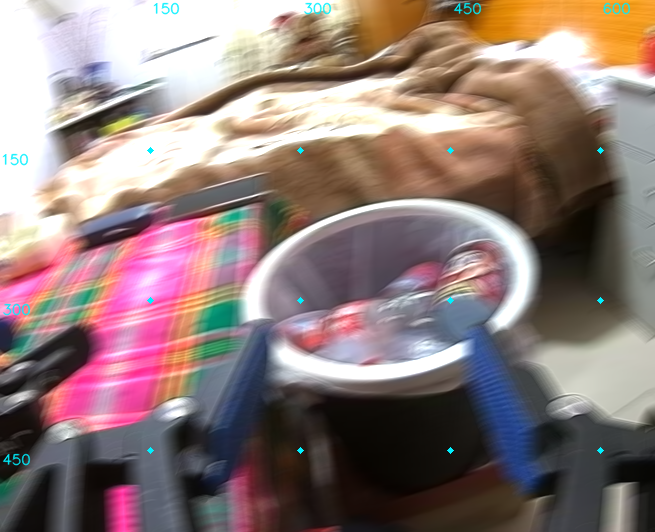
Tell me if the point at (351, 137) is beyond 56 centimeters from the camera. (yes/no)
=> yes
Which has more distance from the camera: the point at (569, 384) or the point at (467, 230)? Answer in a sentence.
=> The point at (569, 384), it's more distant.
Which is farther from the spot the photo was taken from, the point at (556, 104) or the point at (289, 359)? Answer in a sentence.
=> The more distant is the point at (556, 104).
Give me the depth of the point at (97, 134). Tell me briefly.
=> Around 228 centimeters.
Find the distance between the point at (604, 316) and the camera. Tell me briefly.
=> Roughly 79 centimeters.
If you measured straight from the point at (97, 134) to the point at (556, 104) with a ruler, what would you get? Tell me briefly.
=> roughly 266 centimeters
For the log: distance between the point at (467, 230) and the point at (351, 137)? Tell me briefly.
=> ~47 centimeters
